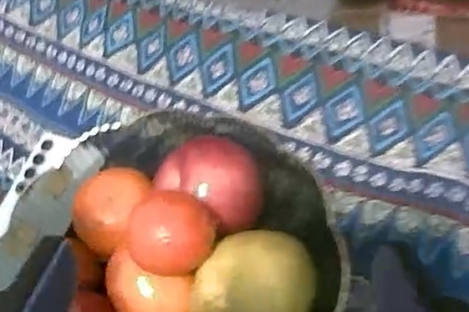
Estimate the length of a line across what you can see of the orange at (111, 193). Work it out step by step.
True size ≈ 5.9 cm
Endpoints: (85, 243), (126, 167)
Size in pixels = √((126 - 85)² + (243 - 167)²) = 86 px
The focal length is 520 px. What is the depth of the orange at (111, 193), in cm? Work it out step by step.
Distance = focal length × true size / size in pixels = 520 × 5.9 / 86 = 35.7 cm
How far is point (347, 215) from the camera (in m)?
0.33
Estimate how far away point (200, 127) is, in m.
0.36
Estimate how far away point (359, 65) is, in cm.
37.5
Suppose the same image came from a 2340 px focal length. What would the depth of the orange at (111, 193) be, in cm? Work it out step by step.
Distance = focal length × true size / size in pixels = 2340 × 5.9 / 86 = 160.5 cm
